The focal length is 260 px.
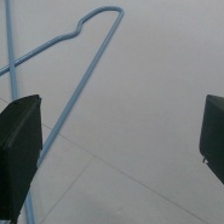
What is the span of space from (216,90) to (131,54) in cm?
8.5

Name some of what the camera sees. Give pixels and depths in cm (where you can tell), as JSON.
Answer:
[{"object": "hangers", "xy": [5, 69]}, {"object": "bare sheet", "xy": [205, 46], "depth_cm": 26.9}]

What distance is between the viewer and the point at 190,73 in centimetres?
24.4

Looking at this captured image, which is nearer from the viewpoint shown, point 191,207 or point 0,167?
point 0,167

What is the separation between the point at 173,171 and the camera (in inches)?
7.18

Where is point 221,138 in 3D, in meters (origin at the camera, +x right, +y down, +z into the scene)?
(0.037, 0.009, 0.092)

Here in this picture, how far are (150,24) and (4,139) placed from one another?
0.847ft

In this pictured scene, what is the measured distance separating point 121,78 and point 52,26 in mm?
115

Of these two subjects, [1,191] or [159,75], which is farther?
[159,75]

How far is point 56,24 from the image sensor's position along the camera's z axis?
0.294 metres

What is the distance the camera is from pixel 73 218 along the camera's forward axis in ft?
0.531

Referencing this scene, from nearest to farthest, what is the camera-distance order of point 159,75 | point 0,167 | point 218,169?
point 0,167
point 218,169
point 159,75

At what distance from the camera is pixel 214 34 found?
11.11 inches

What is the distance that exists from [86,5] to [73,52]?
0.306 ft

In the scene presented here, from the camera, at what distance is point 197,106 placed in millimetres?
219

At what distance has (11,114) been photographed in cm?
8.4

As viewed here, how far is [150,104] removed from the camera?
220 millimetres

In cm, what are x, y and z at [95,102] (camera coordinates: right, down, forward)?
(-1.4, -0.8, 22.1)
